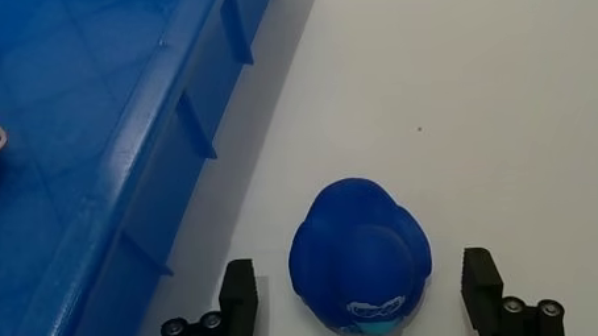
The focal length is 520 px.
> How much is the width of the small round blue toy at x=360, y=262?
4.6 cm
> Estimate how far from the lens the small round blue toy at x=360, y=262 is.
14.9 cm
